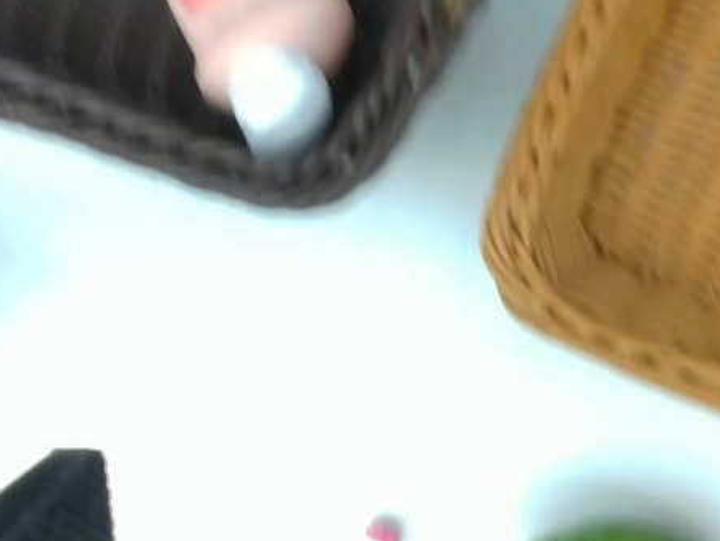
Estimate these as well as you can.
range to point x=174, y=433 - 36.1 cm
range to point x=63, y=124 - 28.2 cm
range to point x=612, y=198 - 34.3 cm
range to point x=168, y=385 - 36.3 cm
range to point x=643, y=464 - 34.9 cm
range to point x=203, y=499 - 35.9 cm
